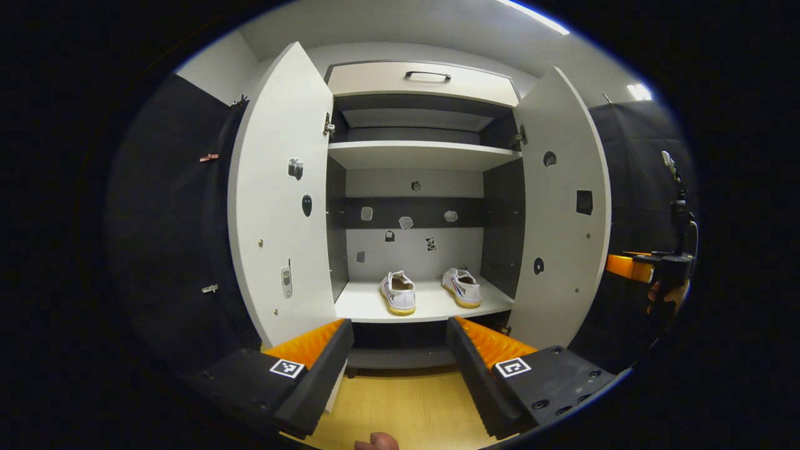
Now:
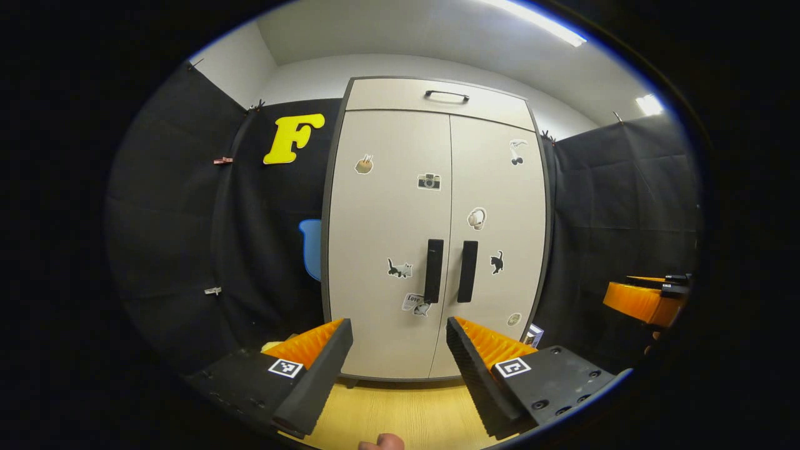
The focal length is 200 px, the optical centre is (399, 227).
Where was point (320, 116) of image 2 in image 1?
hidden
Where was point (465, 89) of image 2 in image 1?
[447, 69]
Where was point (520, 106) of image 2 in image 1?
[505, 84]
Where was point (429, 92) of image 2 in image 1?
[409, 73]
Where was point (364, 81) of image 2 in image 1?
[343, 67]
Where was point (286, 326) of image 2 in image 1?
hidden
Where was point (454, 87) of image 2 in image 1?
[436, 67]
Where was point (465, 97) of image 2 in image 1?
[447, 77]
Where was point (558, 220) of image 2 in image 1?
hidden
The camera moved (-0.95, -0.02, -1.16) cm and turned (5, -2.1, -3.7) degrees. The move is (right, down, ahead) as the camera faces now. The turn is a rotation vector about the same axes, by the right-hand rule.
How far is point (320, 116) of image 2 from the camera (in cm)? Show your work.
Same point in image 1: hidden, so can't triangulate
Depth by eye ≈ 83.7 cm
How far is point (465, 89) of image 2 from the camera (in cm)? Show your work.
Same point in image 1: (447, 69)
Lens distortion: too large to triangulate
Depth by eye ≈ 42.9 cm
